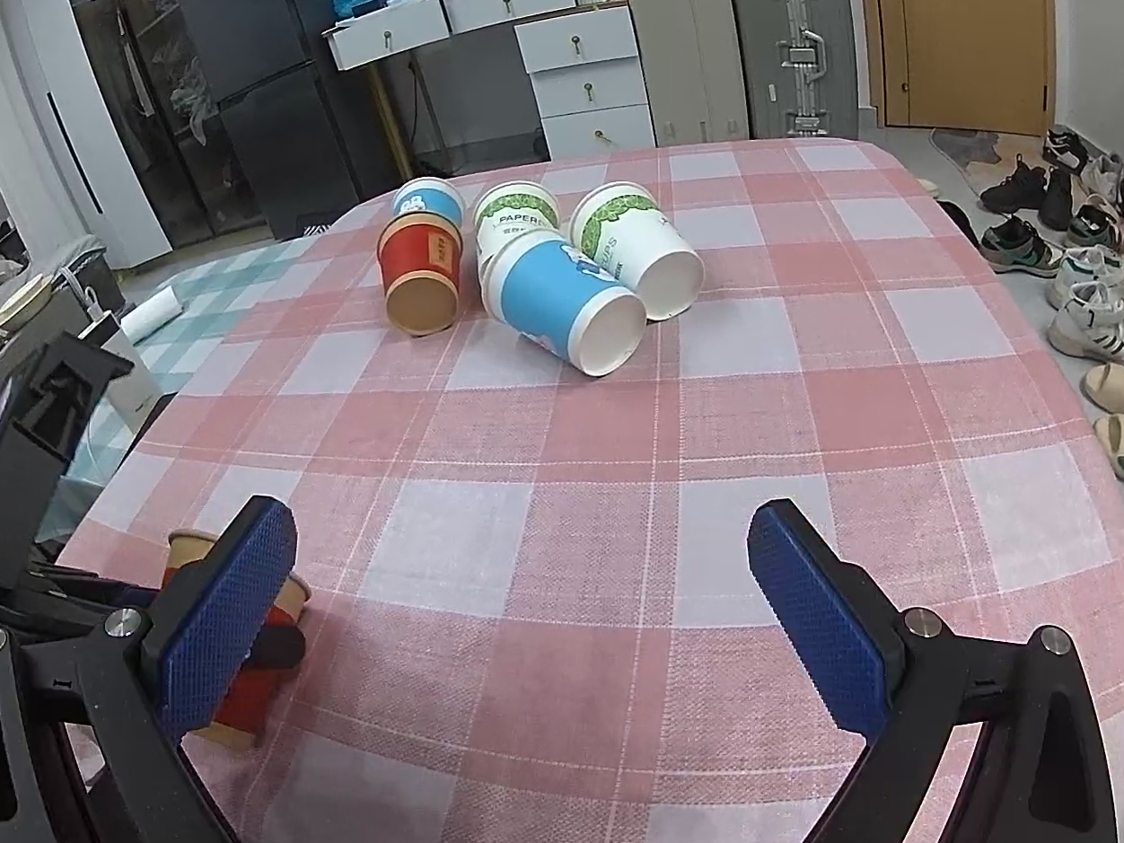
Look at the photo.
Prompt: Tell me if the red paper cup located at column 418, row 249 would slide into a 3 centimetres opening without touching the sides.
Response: No

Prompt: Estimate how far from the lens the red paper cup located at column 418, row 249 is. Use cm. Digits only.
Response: 40.8

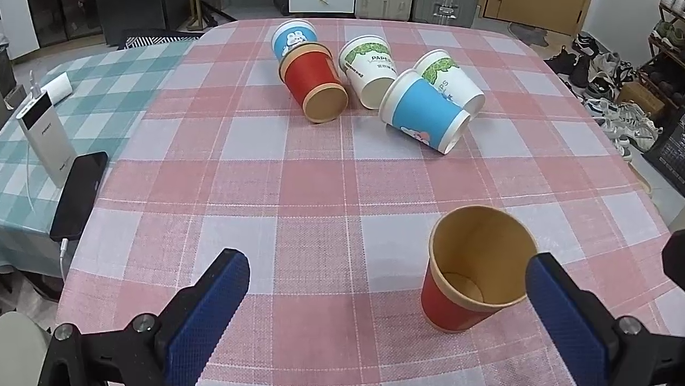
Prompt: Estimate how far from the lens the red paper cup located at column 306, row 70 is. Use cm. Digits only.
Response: 37.5

